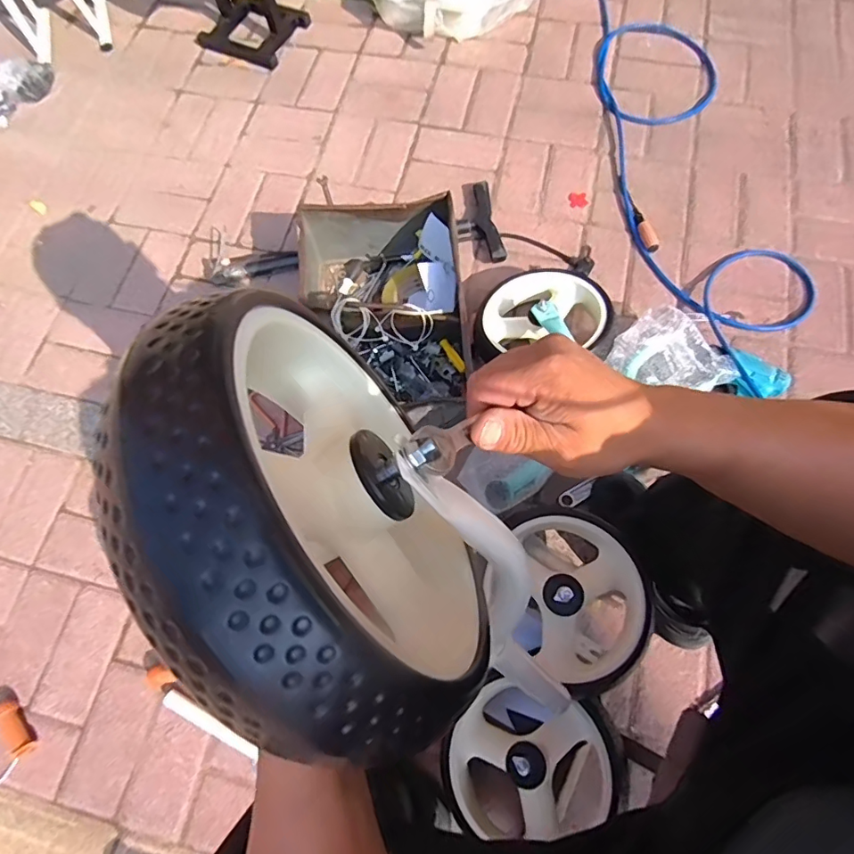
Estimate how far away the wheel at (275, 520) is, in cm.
24.5
